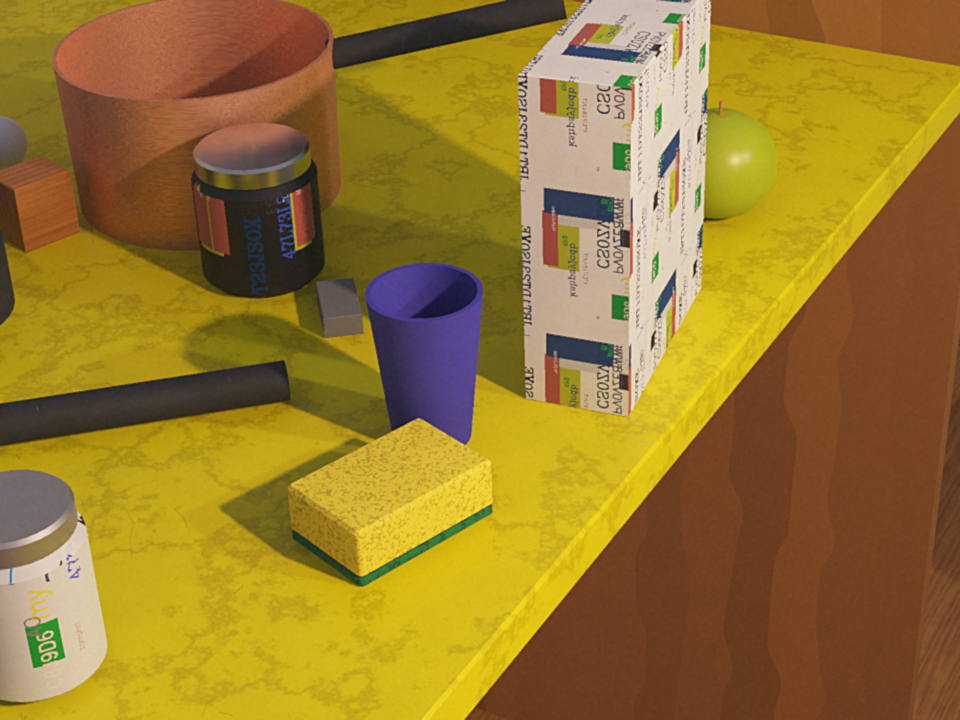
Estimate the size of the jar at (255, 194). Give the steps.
Actual span ≈ 11.8 cm
Edge pixels: (248, 124), (267, 297)
Span in pixels = √((267 − 248)² + (297 − 124)²) = 174 px
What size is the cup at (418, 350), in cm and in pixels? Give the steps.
Actual span ≈ 9.1 cm
Edge pixels: (413, 420), (426, 263)
Span in pixels = √((426 − 413)² + (420 − 263)²) = 158 px
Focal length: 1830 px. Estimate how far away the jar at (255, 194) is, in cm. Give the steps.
Depth = focal length × actual span / span in pixels = 1830 × 11.8 / 174 = 124.1 cm
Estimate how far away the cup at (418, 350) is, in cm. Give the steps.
Depth = focal length × actual span / span in pixels = 1830 × 9.1 / 158 = 105.4 cm
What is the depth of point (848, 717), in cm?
192.2
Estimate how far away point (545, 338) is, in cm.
107.9
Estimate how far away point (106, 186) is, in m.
1.28
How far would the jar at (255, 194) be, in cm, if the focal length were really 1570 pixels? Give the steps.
Depth = focal length × actual span / span in pixels = 1570 × 11.8 / 174 = 106.5 cm
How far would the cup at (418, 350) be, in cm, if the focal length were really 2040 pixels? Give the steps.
Depth = focal length × actual span / span in pixels = 2040 × 9.1 / 158 = 117.5 cm
